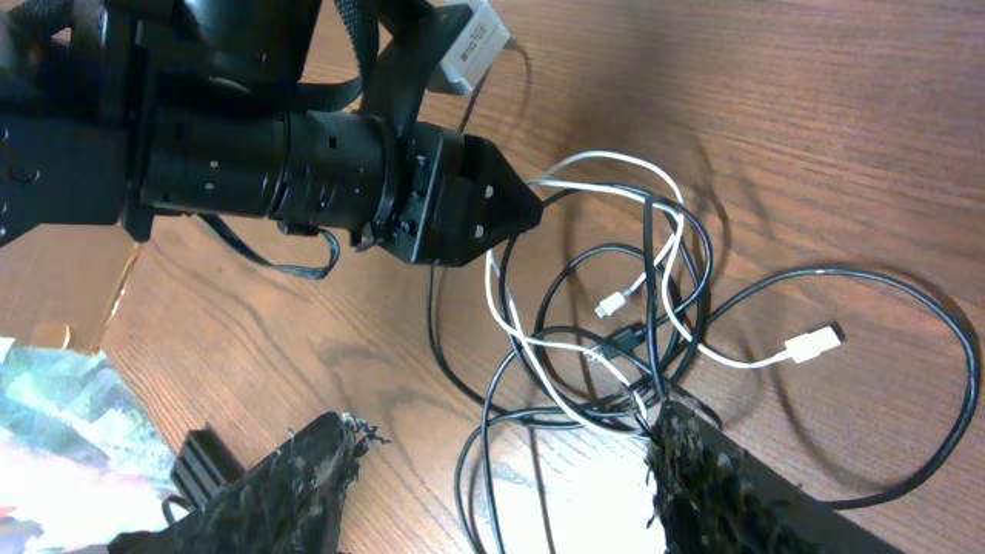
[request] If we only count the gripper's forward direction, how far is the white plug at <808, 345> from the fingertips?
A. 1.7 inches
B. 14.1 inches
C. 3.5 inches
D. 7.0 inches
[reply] D. 7.0 inches
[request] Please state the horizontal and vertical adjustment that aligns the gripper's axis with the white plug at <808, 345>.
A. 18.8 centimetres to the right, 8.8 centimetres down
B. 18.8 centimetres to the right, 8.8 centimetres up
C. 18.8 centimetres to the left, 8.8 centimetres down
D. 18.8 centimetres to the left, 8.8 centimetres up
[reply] A. 18.8 centimetres to the right, 8.8 centimetres down
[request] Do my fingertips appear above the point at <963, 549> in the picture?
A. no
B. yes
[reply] B. yes
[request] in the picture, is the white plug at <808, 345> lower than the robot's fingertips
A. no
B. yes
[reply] A. no
